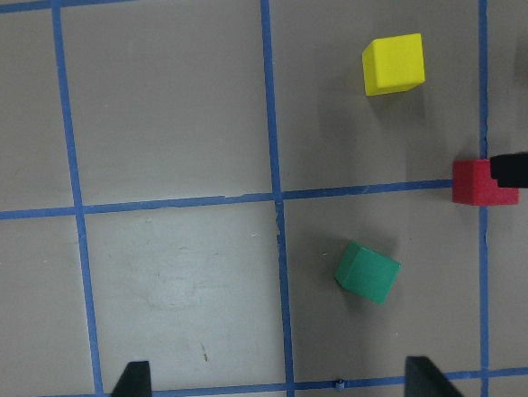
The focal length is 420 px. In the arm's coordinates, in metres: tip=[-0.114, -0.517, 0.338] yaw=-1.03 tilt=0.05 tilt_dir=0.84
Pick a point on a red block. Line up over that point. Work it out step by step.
Red block: pixel (475, 187)
Where the gripper would land: (259, 247)
Offset right in the picture ≈ 0.229 m
Offset up in the picture ≈ 0.068 m
Picture right, in the arm's axes = (cos(yaw), sin(yaw)) = (cos(-1.03), sin(-1.03)) = (0.515, -0.857)
Picture up, in the arm's axes = (-sin(yaw), cos(yaw)) = (0.857, 0.515)
Move = offset right * picture right + offset up * picture up = 0.229 * (0.515, -0.857) + 0.068 * (0.857, 0.515) = (0.176, -0.161) m
Target = tip + move = (-0.114, -0.517) + (0.176, -0.161) = (0.062, -0.678) m
Length of the move = sqrt(0.176^2 + (-0.161)^2) = 0.239 m
Lined up before moving (within 0.02 m)? 0.239 >= 0.02, so no
